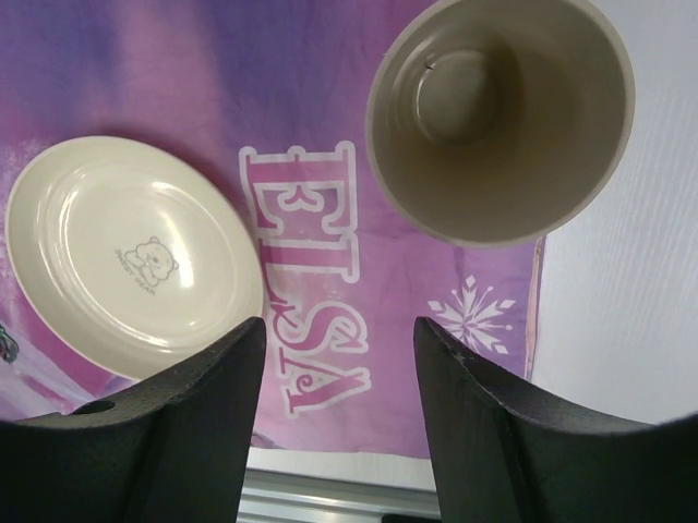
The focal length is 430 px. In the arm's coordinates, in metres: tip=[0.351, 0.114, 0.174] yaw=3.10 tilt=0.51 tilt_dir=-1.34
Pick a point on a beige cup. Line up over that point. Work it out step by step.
Beige cup: pixel (503, 98)
Spot straight below the gripper: (374, 212)
Gap right in the picture: about 0.074 m
Gap up in the picture: about 0.073 m
Picture right, in the arm's axes = (cos(yaw), sin(yaw)) = (cos(3.10), sin(3.10)) = (-0.999, 0.042)
Picture up, in the arm's axes = (-sin(yaw), cos(yaw)) = (-0.042, -0.999)
Move = gap right * picture right + gap up * picture up = 0.074 * (-0.999, 0.042) + 0.073 * (-0.042, -0.999) = (-0.077, -0.070) m
Goal = tip + move = (0.351, 0.114) + (-0.077, -0.070) = (0.274, 0.044) m
Length of the move = sqrt((-0.077)^2 + (-0.070)^2) = 0.104 m
Lined up before the move (within 0.02 m)? 0.104 >= 0.02, so no
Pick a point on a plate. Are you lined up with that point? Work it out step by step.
Plate: pixel (134, 258)
Spot straight below the gripper: (374, 212)
Gap right in the picture: about -0.184 m
Gap up in the picture: about -0.047 m
Picture right, in the arm's axes = (cos(yaw), sin(yaw)) = (cos(3.10), sin(3.10)) = (-0.999, 0.042)
Picture up, in the arm's axes = (-sin(yaw), cos(yaw)) = (-0.042, -0.999)
Move = gap right * picture right + gap up * picture up = -0.184 * (-0.999, 0.042) + (-0.047) * (-0.042, -0.999) = (0.186, 0.039) m
Goal = tip + move = (0.351, 0.114) + (0.186, 0.039) = (0.537, 0.153) m
Length of the move = sqrt(0.186^2 + 0.039^2) = 0.190 m
Lined up (within 0.02 m)? 0.190 >= 0.02, so no
